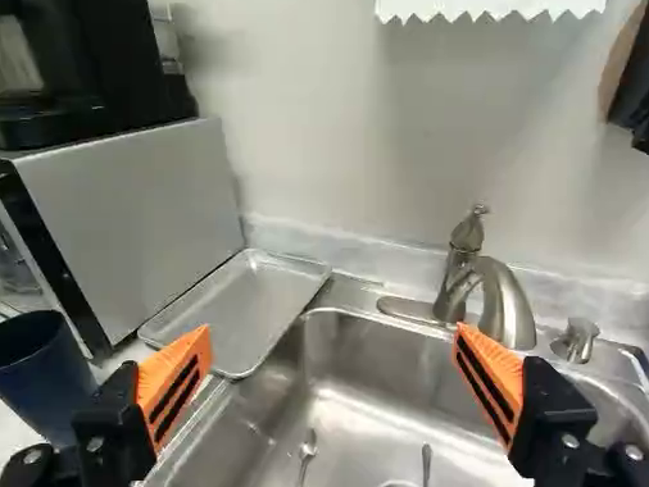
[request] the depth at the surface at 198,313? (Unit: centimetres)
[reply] 57.0 centimetres.
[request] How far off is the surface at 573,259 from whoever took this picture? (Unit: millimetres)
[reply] 506 millimetres.
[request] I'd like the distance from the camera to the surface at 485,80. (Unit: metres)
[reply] 0.453 metres.
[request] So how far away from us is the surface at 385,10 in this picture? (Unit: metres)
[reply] 0.308 metres.
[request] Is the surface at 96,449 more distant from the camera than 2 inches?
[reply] Yes.
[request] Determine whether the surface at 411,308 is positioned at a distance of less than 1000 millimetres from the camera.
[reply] Yes.
